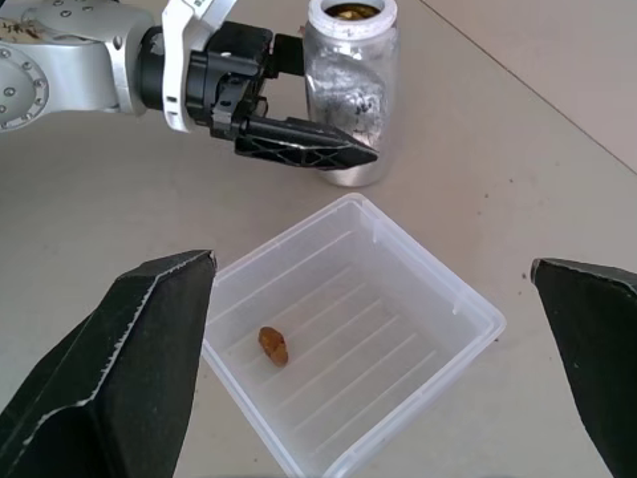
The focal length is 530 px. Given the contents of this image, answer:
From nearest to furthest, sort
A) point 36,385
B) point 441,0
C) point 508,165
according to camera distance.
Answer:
point 36,385 < point 508,165 < point 441,0

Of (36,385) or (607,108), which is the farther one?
(607,108)

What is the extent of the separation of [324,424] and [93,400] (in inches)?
8.36

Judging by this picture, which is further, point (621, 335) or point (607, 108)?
point (607, 108)

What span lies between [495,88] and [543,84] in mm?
40

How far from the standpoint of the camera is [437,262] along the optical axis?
261 millimetres

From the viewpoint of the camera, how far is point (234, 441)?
25.4 centimetres

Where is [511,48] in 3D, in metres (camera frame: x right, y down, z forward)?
(0.167, -0.164, 0.440)

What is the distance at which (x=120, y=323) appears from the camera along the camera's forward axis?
0.223 ft

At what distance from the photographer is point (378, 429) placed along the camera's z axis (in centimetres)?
21.6

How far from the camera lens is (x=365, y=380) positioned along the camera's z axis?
27.2 centimetres

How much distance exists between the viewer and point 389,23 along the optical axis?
0.920ft

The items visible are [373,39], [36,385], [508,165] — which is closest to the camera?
[36,385]

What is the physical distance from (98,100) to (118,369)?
0.257 meters

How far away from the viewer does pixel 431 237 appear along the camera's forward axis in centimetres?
32.5

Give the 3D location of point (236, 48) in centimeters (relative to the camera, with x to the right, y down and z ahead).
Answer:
(-4.3, -10.1, 27.5)

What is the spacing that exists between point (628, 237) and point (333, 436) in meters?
0.215

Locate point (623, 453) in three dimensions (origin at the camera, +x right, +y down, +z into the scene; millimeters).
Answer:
(44, 31, 76)

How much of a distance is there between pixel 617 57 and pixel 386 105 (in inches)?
9.85

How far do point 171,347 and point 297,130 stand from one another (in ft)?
0.699

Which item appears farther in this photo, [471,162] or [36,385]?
[471,162]

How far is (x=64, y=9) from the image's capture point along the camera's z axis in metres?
0.277

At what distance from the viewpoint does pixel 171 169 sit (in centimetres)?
36.4
